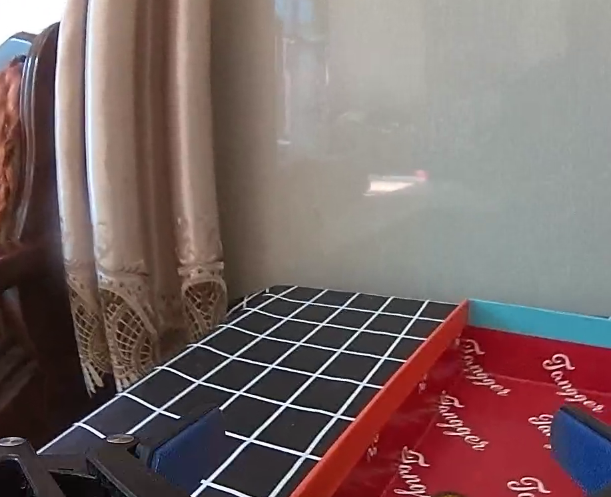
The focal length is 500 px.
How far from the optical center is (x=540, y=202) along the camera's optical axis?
19.17 inches

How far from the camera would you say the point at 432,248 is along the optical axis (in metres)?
0.555

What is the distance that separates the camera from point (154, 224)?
23.77 inches

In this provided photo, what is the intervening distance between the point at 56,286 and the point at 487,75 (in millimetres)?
610

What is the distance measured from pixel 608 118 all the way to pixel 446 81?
0.180 meters

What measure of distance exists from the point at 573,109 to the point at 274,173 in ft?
1.197

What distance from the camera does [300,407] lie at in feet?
1.071

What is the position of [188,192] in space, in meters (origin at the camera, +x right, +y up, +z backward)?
(-0.142, 0.068, -0.593)

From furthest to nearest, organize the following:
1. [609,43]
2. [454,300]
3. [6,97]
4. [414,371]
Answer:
[6,97]
[454,300]
[609,43]
[414,371]

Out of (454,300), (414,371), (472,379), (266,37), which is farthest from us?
(266,37)

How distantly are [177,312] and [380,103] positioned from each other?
36.2 centimetres

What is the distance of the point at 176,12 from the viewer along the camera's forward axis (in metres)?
0.543

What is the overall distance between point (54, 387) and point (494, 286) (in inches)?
24.33

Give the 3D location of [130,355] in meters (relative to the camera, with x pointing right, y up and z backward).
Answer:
(-0.216, -0.124, -0.575)

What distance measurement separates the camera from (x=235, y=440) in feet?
0.954

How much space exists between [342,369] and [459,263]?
23.4 centimetres

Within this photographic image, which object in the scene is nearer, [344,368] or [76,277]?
[344,368]

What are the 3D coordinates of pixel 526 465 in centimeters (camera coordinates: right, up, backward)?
(12.0, -12.1, -23.9)

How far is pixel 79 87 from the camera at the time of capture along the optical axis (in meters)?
0.535

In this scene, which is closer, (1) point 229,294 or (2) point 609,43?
(2) point 609,43

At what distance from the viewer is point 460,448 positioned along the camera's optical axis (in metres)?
0.262

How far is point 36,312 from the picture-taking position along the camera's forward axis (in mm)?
627

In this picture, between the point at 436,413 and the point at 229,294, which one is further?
the point at 229,294
